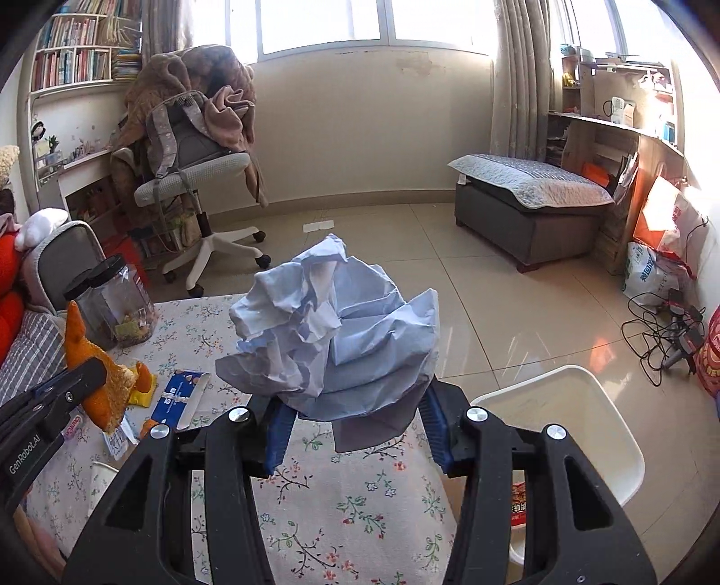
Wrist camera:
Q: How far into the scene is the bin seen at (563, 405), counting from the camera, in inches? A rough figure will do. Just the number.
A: 13
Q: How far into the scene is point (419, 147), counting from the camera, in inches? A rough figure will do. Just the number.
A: 60
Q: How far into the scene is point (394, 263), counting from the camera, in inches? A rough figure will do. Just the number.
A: 44
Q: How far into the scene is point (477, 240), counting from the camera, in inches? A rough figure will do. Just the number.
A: 49
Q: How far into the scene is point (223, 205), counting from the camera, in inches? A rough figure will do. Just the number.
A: 68
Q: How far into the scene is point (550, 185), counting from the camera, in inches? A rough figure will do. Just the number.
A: 31
